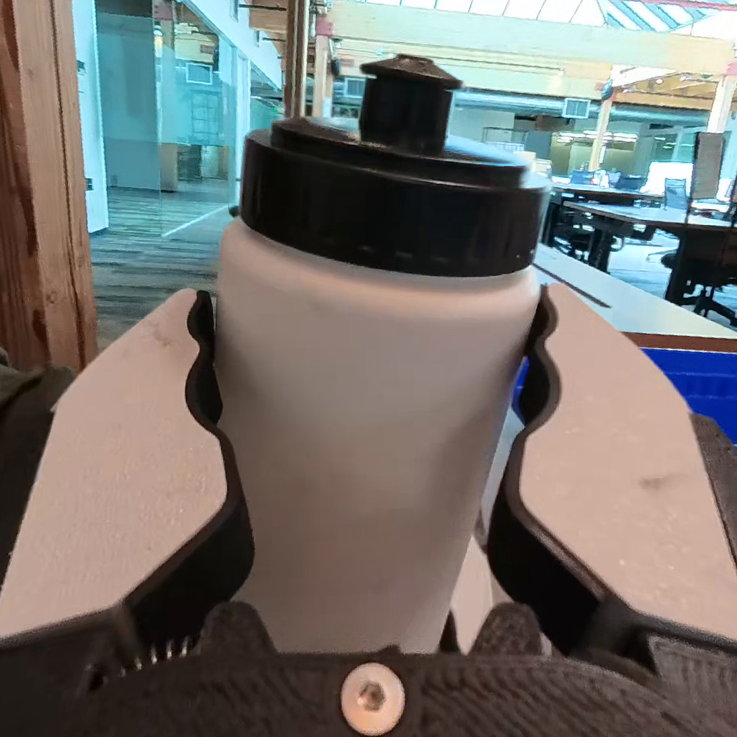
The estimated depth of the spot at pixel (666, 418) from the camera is 3.5 inches.
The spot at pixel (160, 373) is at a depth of 3.8 inches.
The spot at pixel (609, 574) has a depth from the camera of 2.6 inches.
